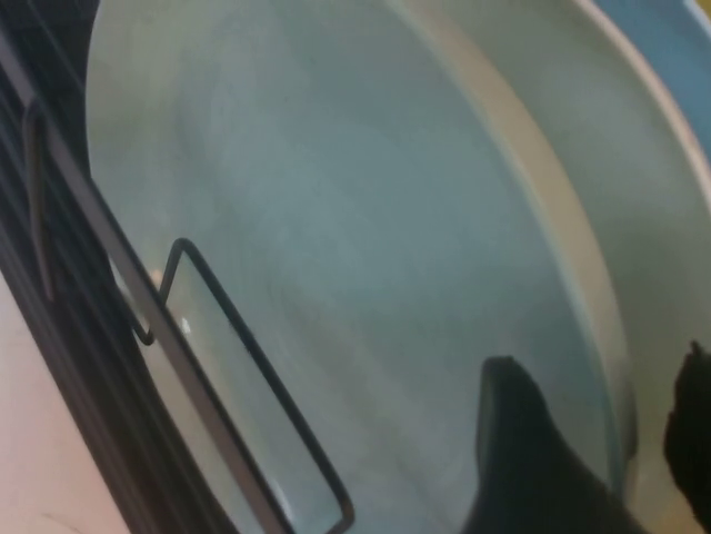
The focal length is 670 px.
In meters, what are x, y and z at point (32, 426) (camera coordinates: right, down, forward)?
(-0.115, 0.056, 0.249)

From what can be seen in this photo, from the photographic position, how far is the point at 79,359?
24.9 centimetres

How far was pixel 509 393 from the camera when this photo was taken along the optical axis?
0.096 m

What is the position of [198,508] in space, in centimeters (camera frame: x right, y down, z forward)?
(-5.1, 8.1, 23.4)

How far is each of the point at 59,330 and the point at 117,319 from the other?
22 millimetres

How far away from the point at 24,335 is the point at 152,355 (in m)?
0.062

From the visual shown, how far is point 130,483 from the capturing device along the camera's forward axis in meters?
0.238

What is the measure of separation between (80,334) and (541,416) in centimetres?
20.4

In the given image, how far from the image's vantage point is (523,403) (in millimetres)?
92

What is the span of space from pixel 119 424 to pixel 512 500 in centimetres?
20.6

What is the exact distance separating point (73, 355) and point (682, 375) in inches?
8.15

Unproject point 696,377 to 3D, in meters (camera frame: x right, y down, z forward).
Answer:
(0.056, 0.017, 0.109)

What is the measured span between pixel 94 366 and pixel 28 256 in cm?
5.1

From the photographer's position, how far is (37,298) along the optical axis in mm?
256

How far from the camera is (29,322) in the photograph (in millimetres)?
265

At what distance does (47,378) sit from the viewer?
0.259 meters

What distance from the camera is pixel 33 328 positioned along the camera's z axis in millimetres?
263

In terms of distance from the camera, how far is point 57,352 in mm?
254
